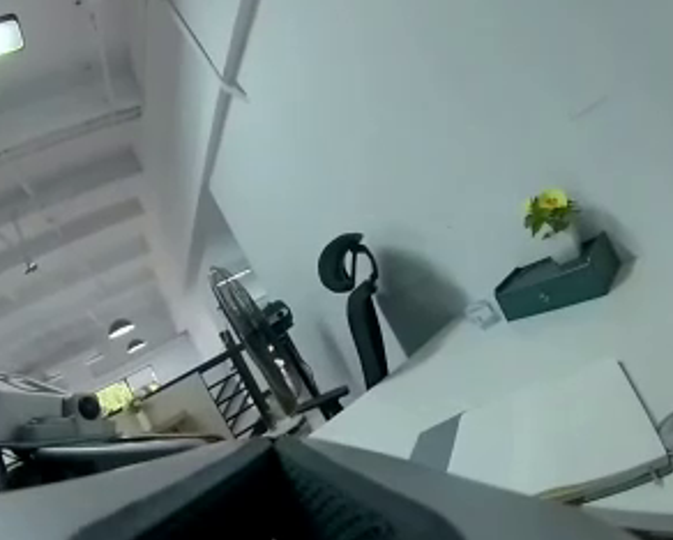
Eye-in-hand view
Q: From where this photo was taken, how far away is the point at [194, 280] (m)? A rough figure will do.
A: 4.0 m.
Q: The point at [176, 411] nearer to the lens than the point at [275, 51]? True or false?
A: False.
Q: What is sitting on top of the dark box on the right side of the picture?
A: A yellow flower in a white pot
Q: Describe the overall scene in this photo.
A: This is a tilted view of a bright indoor room with white walls and a white ceiling with beams. A white table holds a dark box and a potted plant, and beside it are a black office chair and a large fan. Hanging lamps and a bright window can be seen in the far background.
Q: Tell me the distance from the viewpoint to the point at pixel [558, 418]. Answer in m. A rough figure will do.
A: 0.4 m.
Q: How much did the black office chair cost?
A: The photo doesn't show what the chair cost, so I can't tell.
Q: What is the distance between the camera and the point at [296, 98] (m)? A rough figure will do.
A: 1.2 m.
